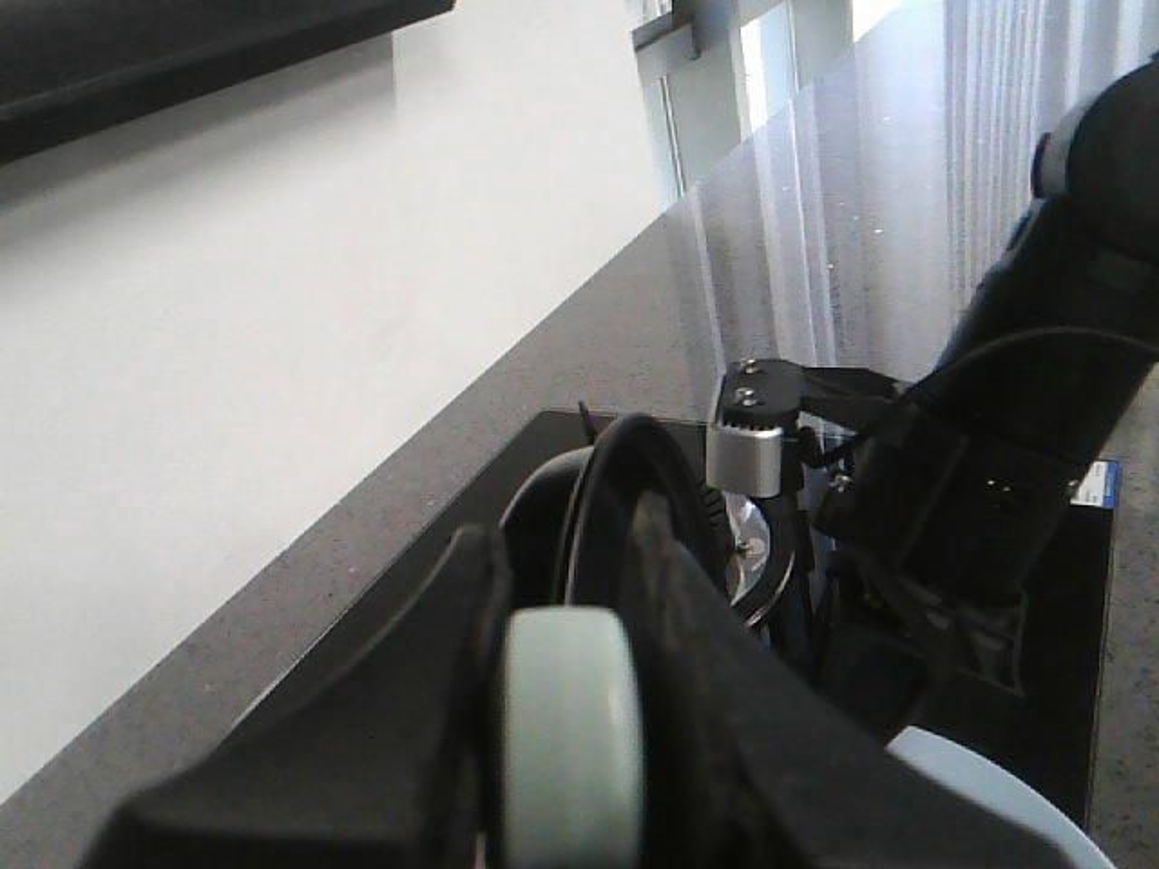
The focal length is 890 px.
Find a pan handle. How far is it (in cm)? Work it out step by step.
Pixel: (571, 797)
Endpoints: (500, 737), (643, 737)
Span in pixels = 643 - 500 = 143 px
Physical span ≈ 1.4 cm
Distance from the camera = focal length * physical span / span in pixels = 890 * 1.4 / 143 = 8.7 cm
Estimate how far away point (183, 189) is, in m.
0.543
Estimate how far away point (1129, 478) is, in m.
0.515
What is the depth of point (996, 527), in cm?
28.1
